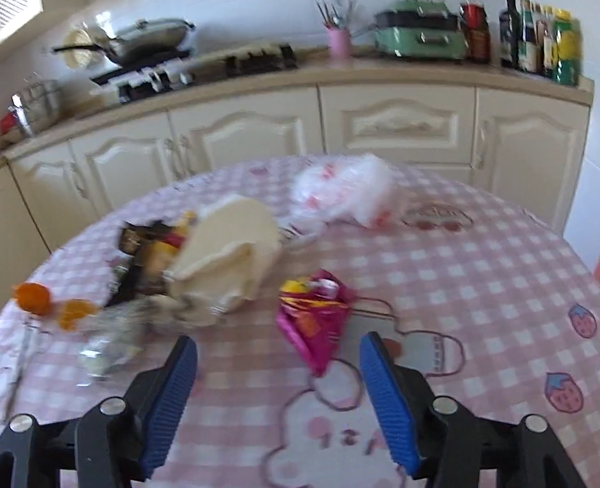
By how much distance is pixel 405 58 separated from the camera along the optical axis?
2.697 ft

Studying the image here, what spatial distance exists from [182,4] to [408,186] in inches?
52.99

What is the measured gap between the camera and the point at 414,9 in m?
0.701

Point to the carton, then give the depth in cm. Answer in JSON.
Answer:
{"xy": [228, 251], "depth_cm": 20.8}

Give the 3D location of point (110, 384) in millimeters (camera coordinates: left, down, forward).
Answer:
(125, 93, 180)

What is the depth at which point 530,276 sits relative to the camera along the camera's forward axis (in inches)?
8.47

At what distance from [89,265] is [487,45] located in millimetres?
1288

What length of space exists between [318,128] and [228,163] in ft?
0.888

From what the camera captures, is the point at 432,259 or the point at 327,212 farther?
the point at 327,212

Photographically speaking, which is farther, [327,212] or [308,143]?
[308,143]

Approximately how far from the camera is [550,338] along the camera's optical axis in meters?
0.167

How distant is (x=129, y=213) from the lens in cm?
38.5

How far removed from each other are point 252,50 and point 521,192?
90.7 cm

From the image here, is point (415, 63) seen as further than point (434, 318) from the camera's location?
Yes

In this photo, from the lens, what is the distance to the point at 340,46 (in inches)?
40.45

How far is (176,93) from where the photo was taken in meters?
0.786

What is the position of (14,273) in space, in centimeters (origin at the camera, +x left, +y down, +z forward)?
(115.3, 10.7, 97.6)

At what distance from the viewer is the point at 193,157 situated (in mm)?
892

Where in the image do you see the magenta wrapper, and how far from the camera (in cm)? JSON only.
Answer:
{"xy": [317, 317], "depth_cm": 17.8}
